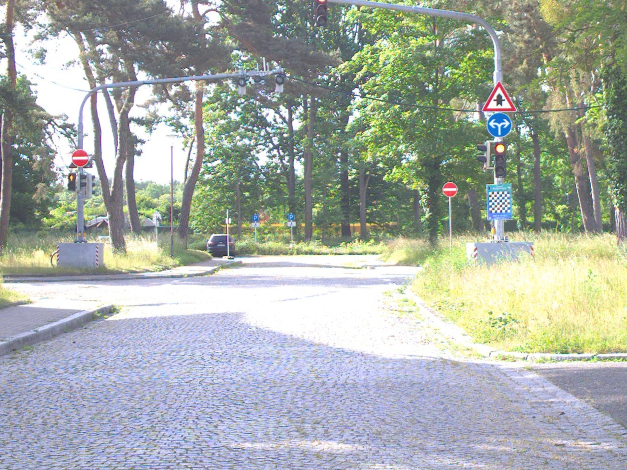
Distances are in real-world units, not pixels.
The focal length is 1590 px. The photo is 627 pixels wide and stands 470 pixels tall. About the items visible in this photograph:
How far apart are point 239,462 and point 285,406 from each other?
3.09 metres

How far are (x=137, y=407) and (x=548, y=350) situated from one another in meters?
7.08

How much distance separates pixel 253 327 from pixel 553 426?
11.7m

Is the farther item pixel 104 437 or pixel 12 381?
pixel 12 381

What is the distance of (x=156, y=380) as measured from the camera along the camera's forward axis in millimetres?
15702

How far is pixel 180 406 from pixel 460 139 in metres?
52.5

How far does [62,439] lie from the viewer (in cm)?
1156

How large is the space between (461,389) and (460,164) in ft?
176

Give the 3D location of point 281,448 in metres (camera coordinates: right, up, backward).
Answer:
(-0.22, -1.45, -10.90)

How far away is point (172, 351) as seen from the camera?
1965 cm

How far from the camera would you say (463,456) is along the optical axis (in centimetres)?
1063

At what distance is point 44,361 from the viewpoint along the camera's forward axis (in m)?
19.0

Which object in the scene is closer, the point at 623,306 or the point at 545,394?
the point at 545,394

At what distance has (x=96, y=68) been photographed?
182 feet

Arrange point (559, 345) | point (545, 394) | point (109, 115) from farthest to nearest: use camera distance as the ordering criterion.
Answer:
point (109, 115) → point (559, 345) → point (545, 394)

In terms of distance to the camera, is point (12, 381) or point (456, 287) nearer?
point (12, 381)

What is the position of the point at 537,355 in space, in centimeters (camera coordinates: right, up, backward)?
(270, -145, -1920)

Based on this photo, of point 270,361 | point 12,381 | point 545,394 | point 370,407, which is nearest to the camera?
point 370,407

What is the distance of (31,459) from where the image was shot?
10.6 m

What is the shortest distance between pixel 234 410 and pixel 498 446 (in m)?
2.64

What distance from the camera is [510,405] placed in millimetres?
13893

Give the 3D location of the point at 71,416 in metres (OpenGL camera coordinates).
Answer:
(-1.95, -1.46, -12.88)

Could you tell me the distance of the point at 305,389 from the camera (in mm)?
14754
